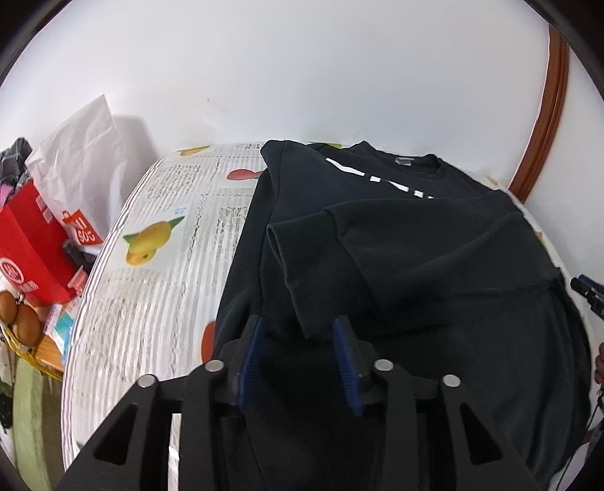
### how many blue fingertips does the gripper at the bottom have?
there are two blue fingertips.

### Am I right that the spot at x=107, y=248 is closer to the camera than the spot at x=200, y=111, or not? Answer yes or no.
Yes.

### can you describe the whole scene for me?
a black long-sleeved top is spread out on a table covered with a fruit-print cloth, with one part folded over the front. a white bag, a red bag and some brown roundish items are cluttered off to the left, and a plain white wall is behind. two black gripper fingers with blue tips reach in from the bottom.

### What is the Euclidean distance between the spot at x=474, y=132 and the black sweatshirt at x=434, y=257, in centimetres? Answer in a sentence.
As the crow flies, the spot at x=474, y=132 to the black sweatshirt at x=434, y=257 is 42.9 centimeters.

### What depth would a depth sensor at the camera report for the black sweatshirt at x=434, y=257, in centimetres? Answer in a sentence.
The image puts the black sweatshirt at x=434, y=257 at a depth of 20.2 centimeters.

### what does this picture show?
a gripper with blue-tipped fingers is in front of a black top lying partly folded on a patterned tablecloth.

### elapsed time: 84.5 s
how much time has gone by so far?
84.5 seconds

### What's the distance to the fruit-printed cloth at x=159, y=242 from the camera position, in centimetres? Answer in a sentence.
Along the camera's viewing axis, the fruit-printed cloth at x=159, y=242 is 21.5 centimeters out.

